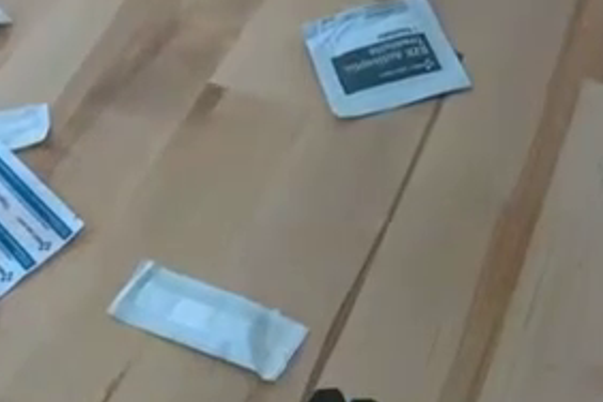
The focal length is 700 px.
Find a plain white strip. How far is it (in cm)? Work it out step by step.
Location: (208, 317)
Endpoints: (195, 350), (220, 289)
Span in pixels = √((220 − 195)² + (350 − 289)²) = 66 px
Actual span ≈ 2.1 cm
Distance = focal length × actual span ÷ span in pixels = 700 × 2.1 ÷ 66 = 22.3 cm
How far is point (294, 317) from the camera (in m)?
0.210
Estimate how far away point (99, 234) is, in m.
0.233
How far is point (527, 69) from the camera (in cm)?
25.0
